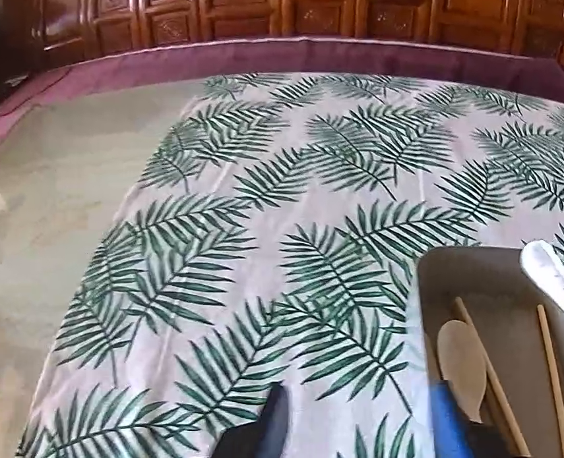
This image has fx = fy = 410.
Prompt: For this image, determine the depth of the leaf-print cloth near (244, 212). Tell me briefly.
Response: Maybe 38.0 cm.

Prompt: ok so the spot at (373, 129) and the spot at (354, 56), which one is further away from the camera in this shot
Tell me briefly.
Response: The spot at (354, 56), I'd say.

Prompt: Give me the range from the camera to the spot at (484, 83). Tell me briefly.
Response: Around 84.9 cm.

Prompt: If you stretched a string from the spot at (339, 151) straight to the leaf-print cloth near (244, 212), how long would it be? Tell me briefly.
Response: Estimated: 13.4 cm.

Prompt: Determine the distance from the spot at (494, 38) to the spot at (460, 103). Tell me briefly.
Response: roughly 75.2 cm

